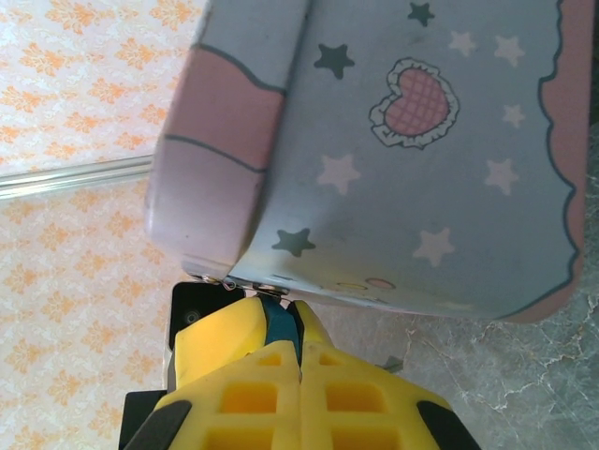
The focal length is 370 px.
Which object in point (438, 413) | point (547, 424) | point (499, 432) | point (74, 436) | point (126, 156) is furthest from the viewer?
point (126, 156)

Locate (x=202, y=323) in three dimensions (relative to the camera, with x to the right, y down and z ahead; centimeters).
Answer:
(-3.4, 3.4, 12.2)

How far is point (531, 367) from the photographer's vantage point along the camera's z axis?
14.9 cm

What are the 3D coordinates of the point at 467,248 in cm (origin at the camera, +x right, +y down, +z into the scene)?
(2.9, 0.5, 6.3)

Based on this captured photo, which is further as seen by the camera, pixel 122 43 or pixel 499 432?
pixel 122 43

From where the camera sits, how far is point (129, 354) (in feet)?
2.194

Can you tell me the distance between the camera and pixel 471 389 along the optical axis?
0.623 feet

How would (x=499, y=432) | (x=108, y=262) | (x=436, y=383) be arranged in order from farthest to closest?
(x=108, y=262)
(x=436, y=383)
(x=499, y=432)

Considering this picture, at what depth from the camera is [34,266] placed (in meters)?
0.696

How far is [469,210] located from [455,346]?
0.522ft

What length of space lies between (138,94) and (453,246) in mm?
676

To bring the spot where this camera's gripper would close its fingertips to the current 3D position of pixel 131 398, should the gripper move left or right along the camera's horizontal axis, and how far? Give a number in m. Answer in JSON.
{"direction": "left", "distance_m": 0.077}

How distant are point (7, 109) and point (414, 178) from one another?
28.62 inches

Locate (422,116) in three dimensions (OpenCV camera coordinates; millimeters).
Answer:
(22, -19, 66)

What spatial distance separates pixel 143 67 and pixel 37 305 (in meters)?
0.475

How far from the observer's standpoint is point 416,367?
0.799 ft

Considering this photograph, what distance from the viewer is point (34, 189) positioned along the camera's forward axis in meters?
0.735

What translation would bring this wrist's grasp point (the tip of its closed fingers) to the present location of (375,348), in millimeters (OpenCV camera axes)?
(60, 70, 210)

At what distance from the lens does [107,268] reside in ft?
2.355

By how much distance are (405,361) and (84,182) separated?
0.753 metres

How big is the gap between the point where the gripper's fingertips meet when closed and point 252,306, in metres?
0.029

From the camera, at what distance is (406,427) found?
58 millimetres

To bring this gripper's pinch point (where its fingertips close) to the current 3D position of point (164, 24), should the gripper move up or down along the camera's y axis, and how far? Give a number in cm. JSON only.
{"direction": "up", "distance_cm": 31.5}

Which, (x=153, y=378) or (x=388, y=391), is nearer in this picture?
(x=388, y=391)

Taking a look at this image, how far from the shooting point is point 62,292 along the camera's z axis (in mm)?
688

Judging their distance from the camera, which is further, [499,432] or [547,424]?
[499,432]

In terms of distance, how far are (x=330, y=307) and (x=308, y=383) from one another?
33.9 cm
